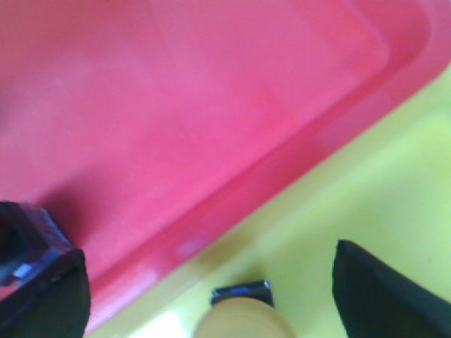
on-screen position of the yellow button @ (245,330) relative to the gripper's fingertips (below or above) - below
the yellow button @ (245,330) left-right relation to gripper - right
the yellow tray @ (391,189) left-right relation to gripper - right
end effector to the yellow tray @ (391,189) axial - 8.6 centimetres
